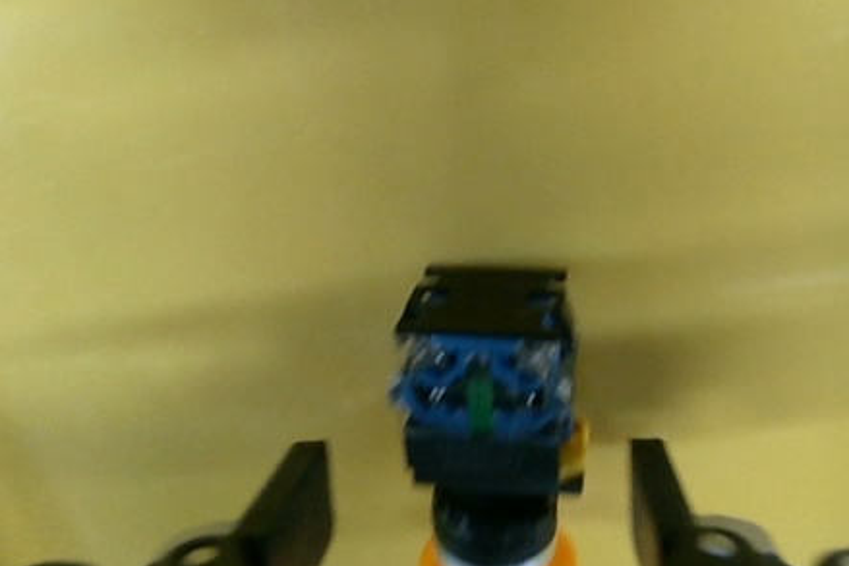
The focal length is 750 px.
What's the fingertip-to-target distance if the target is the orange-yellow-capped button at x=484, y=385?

2.9 centimeters.

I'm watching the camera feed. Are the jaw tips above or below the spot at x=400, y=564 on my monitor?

Above.

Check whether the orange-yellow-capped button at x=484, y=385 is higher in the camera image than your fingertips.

Yes.

